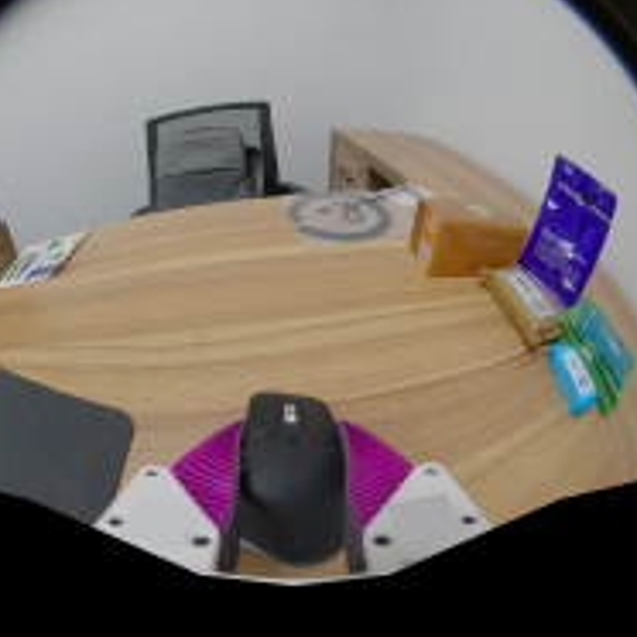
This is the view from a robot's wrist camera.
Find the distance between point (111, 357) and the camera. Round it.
Approximately 23 cm
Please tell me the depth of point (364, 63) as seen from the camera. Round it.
Approximately 109 cm
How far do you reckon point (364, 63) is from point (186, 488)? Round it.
Approximately 171 cm
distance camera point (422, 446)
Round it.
Approximately 20 cm
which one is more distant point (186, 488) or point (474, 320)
Point (474, 320)
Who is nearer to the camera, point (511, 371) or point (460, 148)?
Point (511, 371)
